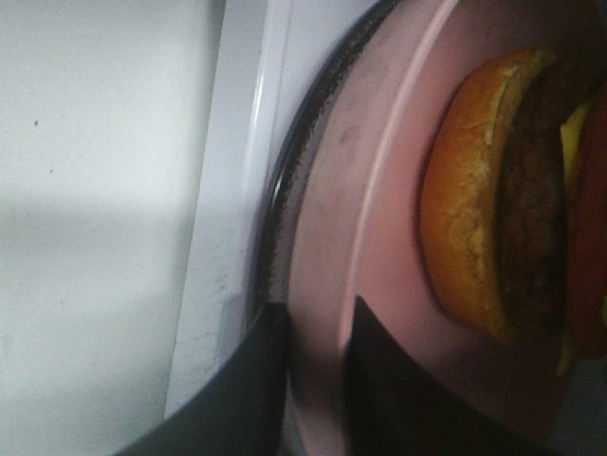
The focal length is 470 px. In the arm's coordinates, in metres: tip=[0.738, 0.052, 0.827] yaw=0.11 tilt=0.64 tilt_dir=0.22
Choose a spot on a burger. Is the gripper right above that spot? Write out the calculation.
Burger: at (513, 203)
Going straight down, the gripper lands at: (245, 291)
Error right in the picture ≈ 0.071 m
Error up in the picture ≈ 0.025 m
Picture right, in the arm's axes = (cos(yaw), sin(yaw)) = (cos(0.11), sin(0.11)) = (0.994, 0.110)
Picture up, in the arm's axes = (-sin(yaw), cos(yaw)) = (-0.110, 0.994)
Move = error right * picture right + error up * picture up = 0.071 * (0.994, 0.110) + 0.025 * (-0.110, 0.994) = (0.068, 0.033) m
New position = tip + move = (0.738, 0.052) + (0.068, 0.033) = (0.806, 0.085) m
Distance to move = sqrt(0.068^2 + 0.033^2) = 0.076 m
Lined up (within 0.02 m)? 0.076 >= 0.02, so no
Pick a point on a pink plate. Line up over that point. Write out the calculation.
Pink plate: at (357, 246)
Going straight down, the gripper lands at: (245, 291)
Error right in the picture ≈ -0.004 m
Error up in the picture ≈ 0.031 m
Picture right, in the arm's axes = (cos(yaw), sin(yaw)) = (cos(0.11), sin(0.11)) = (0.994, 0.110)
Picture up, in the arm's axes = (-sin(yaw), cos(yaw)) = (-0.110, 0.994)
Move = error right * picture right + error up * picture up = -0.004 * (0.994, 0.110) + 0.031 * (-0.110, 0.994) = (-0.007, 0.030) m
New position = tip + move = (0.738, 0.052) + (-0.007, 0.030) = (0.731, 0.082) m
Distance to move = sqrt((-0.007)^2 + 0.030^2) = 0.031 m
Lined up already (within 0.02 m)? 0.031 >= 0.02, so no
